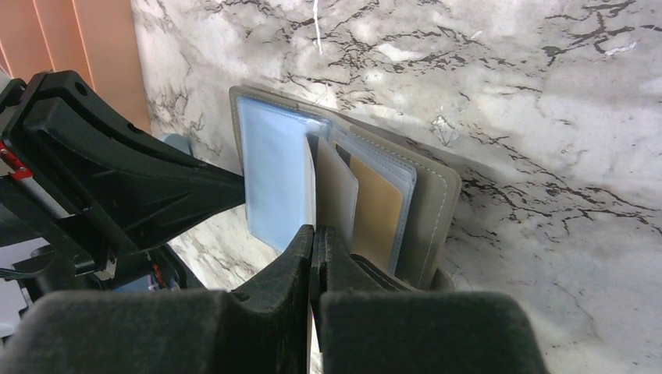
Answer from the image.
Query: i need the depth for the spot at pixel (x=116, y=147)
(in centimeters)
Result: Approximately 17.6 cm.
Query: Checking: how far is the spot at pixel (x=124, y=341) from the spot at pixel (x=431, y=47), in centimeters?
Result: I get 12.9 cm.
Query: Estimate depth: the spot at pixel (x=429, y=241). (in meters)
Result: Its depth is about 0.130 m.
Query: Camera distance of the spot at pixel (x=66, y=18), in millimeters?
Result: 277 mm.
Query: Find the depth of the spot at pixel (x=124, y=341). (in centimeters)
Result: It's 3.1 cm away.
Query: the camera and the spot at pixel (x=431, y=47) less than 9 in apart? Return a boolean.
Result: true
